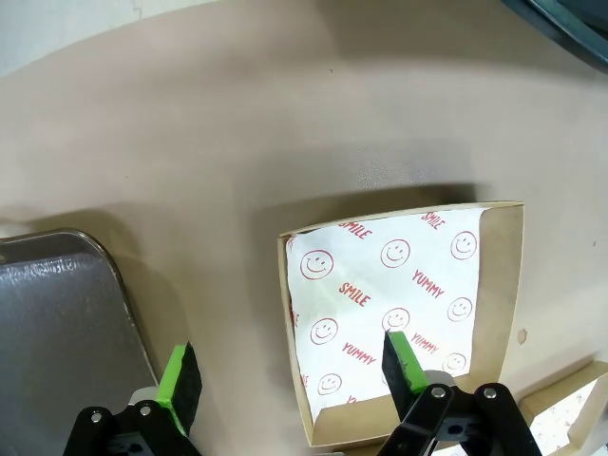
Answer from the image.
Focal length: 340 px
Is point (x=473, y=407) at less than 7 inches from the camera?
Yes

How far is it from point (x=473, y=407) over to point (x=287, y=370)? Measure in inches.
5.7 inches

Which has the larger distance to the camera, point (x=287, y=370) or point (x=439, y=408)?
Point (x=287, y=370)

